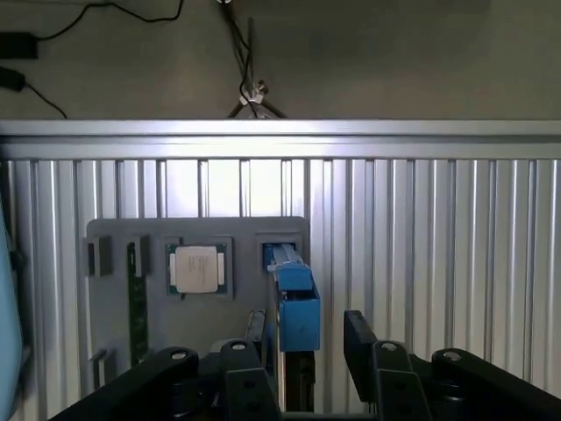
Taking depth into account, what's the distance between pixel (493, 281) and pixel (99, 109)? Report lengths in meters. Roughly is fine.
~1.21 m.
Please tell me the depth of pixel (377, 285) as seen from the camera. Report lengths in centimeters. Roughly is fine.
~33 cm.
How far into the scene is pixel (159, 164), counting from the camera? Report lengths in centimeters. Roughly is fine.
~33 cm.
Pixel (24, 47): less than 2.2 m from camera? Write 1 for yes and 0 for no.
1
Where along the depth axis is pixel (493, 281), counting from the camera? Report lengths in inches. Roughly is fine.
~13 in.
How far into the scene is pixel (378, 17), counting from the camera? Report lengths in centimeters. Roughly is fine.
~114 cm.
